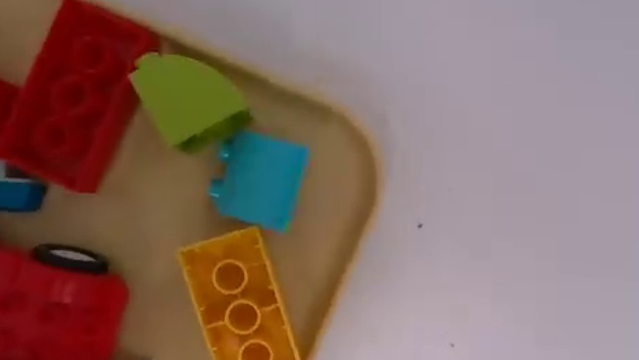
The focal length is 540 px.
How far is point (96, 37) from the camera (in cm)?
19.4
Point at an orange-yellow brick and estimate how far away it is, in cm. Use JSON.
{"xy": [265, 318], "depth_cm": 20.9}
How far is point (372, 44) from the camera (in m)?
0.22
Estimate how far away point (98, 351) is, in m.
0.20
